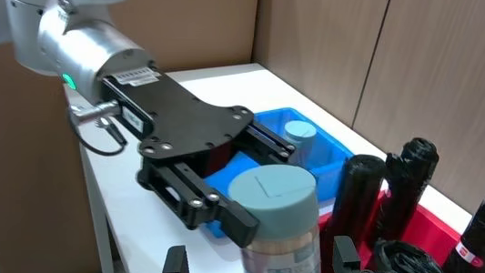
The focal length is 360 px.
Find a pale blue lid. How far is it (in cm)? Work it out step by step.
Location: (277, 193)
Opposite edges: (242, 205), (316, 197)
Size in the image = √((316 − 242)² + (205 − 197)²) = 74 px
Actual size ≈ 3.9 cm
Depth = focal length × actual size / size in the image = 360 × 3.9 / 74 = 19.0 cm
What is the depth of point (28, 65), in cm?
31.0
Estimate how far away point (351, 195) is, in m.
0.352
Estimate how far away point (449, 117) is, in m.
0.563
